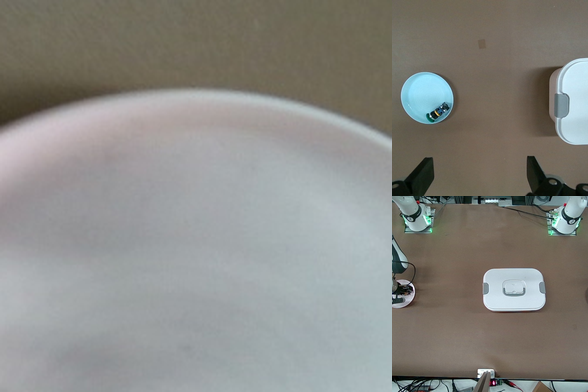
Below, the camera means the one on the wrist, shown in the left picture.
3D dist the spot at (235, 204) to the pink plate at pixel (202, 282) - 2.0cm.
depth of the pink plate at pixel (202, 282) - 15.8cm.
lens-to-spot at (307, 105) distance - 15.8cm.
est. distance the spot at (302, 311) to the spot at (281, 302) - 0.6cm.
